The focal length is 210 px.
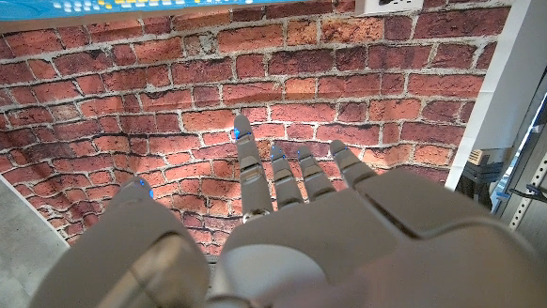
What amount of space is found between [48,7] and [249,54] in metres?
0.428

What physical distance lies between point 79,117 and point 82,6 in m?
0.697

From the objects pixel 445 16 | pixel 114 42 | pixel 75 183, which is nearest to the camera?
pixel 445 16

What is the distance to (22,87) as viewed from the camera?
0.678 meters

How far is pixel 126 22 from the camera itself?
0.604 m

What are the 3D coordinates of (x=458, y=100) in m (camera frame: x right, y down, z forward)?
(0.513, -0.136, 0.622)

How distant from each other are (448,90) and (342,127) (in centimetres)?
29.1

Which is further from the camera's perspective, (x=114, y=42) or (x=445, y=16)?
(x=114, y=42)

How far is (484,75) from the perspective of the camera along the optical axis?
59.0 cm

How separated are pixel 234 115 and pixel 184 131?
178mm

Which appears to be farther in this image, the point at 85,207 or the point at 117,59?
the point at 85,207

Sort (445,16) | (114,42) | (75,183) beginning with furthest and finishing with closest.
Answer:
1. (75,183)
2. (114,42)
3. (445,16)

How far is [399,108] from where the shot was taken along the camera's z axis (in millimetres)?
652

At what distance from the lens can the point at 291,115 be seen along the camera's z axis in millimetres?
658

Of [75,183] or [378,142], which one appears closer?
[378,142]

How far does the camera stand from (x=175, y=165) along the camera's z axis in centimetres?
76.1

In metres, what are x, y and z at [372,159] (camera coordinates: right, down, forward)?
(0.314, 0.015, 0.691)

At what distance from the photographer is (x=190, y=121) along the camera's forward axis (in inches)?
26.08

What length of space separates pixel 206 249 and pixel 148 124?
1.730ft

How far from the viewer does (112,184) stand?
865 mm

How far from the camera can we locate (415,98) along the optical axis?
0.640 meters

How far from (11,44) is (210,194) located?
30.66 inches

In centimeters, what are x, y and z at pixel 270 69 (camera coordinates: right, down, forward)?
(-1.2, -22.4, 60.8)
